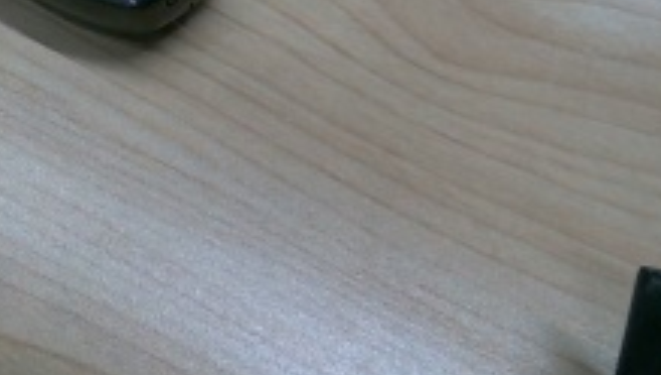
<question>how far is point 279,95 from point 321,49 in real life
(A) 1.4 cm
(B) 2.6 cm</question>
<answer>A</answer>
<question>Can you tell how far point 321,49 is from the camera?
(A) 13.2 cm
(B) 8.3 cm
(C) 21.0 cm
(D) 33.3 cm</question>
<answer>A</answer>
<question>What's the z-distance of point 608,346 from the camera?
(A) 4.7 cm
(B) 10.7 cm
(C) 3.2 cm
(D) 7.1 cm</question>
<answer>B</answer>
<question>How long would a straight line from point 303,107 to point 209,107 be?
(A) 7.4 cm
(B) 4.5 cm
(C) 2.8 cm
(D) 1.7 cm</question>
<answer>D</answer>
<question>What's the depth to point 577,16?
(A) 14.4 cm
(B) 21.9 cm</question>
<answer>A</answer>
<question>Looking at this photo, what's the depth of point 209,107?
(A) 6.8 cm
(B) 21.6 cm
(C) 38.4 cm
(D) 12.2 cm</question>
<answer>D</answer>
